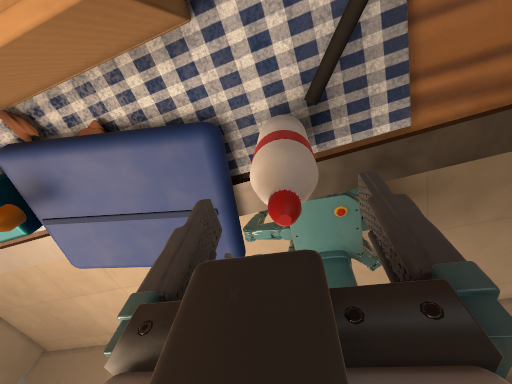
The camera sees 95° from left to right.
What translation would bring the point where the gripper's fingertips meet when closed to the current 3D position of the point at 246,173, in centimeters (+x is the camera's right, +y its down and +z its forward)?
(-3.1, -3.3, 16.0)

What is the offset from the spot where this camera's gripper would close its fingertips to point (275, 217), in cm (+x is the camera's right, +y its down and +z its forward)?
(-0.6, 0.8, -1.2)

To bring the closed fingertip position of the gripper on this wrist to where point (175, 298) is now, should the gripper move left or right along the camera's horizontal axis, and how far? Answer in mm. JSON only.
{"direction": "left", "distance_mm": 53}

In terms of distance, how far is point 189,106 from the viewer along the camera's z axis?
0.271m

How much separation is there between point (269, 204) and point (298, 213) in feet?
0.063

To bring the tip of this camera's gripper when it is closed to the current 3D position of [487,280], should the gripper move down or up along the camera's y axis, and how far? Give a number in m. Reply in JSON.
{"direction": "down", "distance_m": 0.017}

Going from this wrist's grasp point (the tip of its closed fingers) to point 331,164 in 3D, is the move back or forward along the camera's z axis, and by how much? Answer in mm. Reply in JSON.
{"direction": "forward", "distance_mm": 131}

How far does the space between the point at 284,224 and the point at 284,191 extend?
0.021 metres

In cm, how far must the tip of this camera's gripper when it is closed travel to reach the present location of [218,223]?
4.7

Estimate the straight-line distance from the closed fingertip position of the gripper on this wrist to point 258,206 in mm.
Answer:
172

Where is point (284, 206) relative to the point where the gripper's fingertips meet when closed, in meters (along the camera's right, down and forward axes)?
(-0.001, 0.001, -0.014)

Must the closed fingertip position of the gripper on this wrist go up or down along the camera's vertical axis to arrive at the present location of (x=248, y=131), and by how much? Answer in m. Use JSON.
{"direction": "up", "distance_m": 0.080}

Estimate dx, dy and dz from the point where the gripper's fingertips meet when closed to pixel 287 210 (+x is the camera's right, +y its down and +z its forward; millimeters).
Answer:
(1, 3, -15)

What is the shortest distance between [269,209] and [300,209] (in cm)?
2.0

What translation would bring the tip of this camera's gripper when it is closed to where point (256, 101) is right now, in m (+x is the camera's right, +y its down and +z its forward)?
(-0.018, -0.109, 0.105)

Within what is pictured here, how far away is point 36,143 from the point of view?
0.954 feet

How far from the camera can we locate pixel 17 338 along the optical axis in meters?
2.146

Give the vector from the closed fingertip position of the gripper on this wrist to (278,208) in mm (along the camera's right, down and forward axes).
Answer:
(-5, 2, -13)

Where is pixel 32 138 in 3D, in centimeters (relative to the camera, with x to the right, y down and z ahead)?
(-28.6, -6.9, 30.2)

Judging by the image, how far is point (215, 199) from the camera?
0.295 metres
